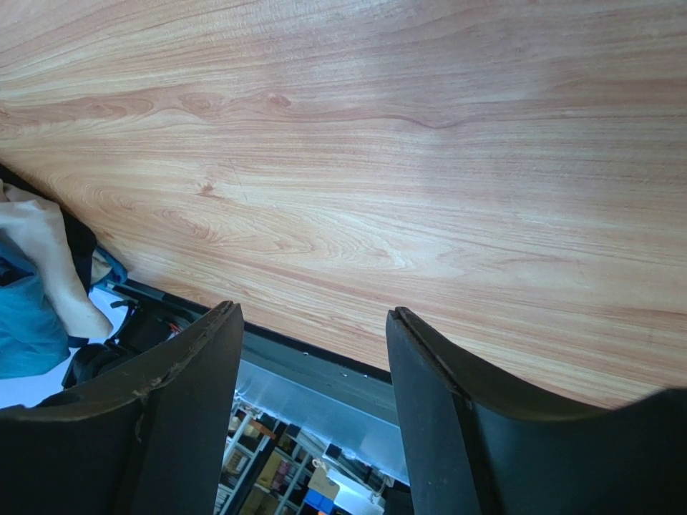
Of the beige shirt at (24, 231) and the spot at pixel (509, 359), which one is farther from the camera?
beige shirt at (24, 231)
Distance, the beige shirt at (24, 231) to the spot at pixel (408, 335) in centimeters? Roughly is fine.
45
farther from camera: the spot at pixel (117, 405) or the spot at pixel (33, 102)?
spot at pixel (33, 102)
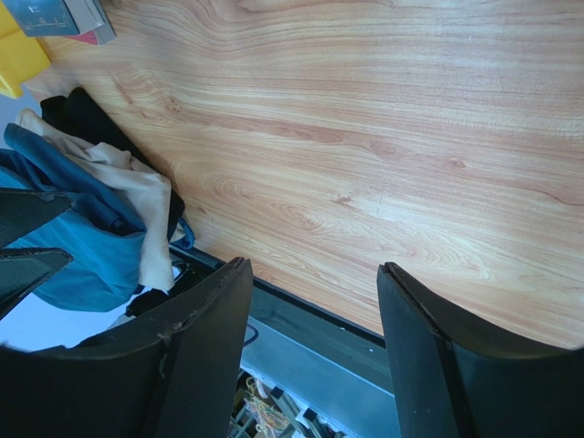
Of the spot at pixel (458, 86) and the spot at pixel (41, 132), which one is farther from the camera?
spot at pixel (41, 132)
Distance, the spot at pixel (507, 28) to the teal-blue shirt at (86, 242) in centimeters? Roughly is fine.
48
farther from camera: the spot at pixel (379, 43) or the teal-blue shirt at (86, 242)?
teal-blue shirt at (86, 242)
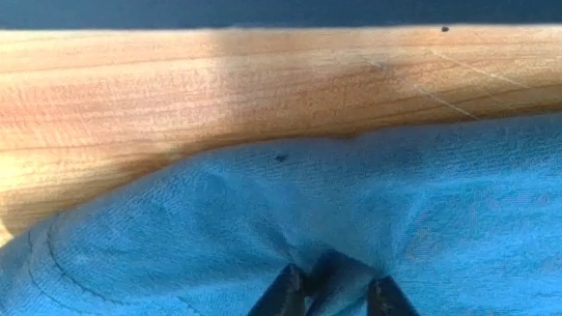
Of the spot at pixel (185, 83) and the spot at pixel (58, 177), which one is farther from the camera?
spot at pixel (58, 177)
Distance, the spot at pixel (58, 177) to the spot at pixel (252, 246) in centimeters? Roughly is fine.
4
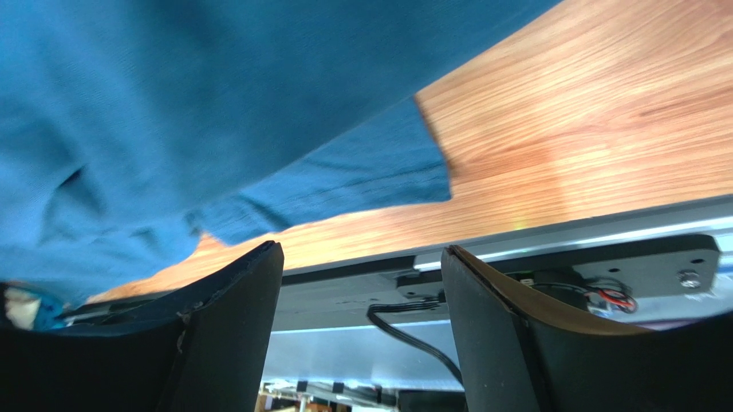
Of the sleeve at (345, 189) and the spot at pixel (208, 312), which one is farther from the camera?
sleeve at (345, 189)
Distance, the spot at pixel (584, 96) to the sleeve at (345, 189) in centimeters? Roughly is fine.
12
